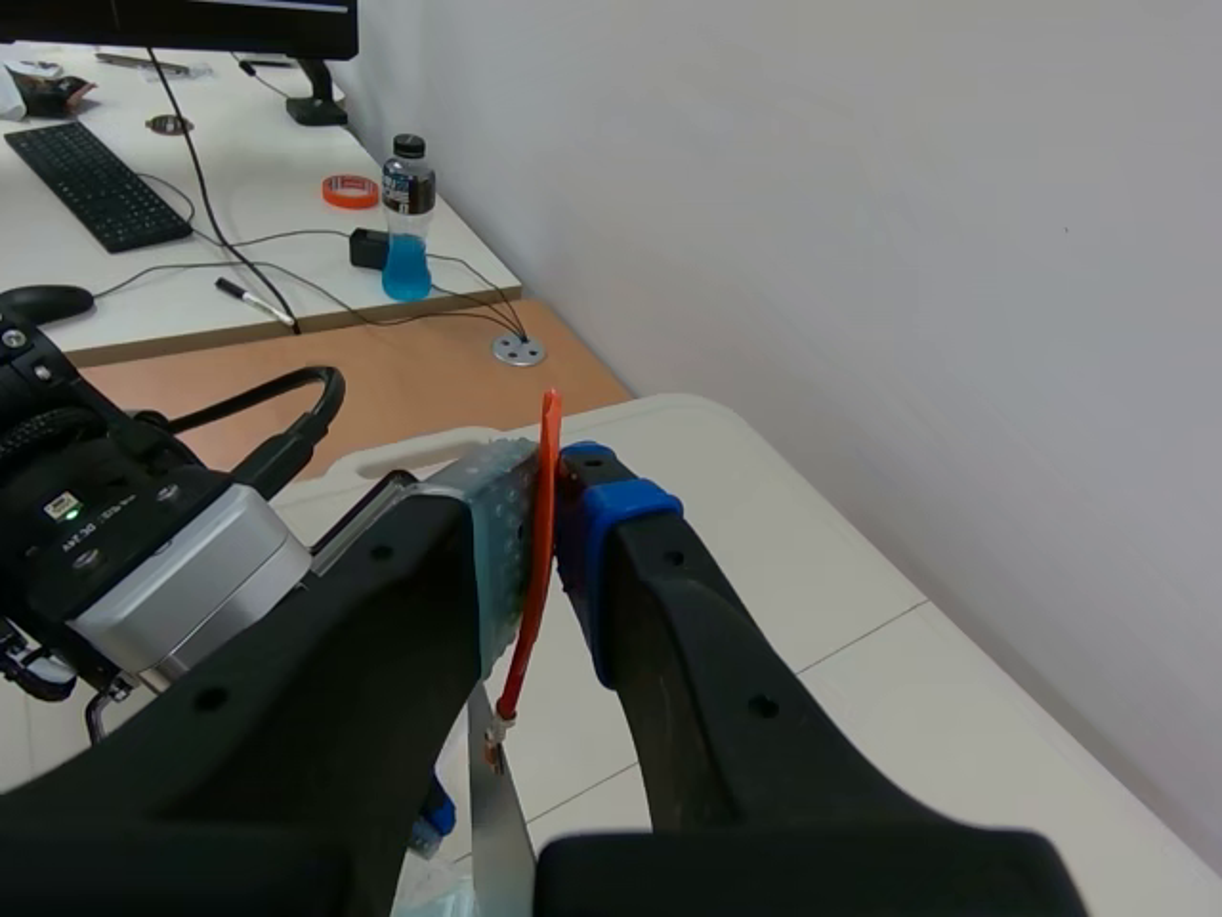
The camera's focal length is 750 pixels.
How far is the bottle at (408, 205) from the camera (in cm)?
102.6
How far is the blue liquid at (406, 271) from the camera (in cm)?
103.8
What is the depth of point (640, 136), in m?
0.88
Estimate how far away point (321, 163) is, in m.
1.34
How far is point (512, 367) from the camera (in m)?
1.03
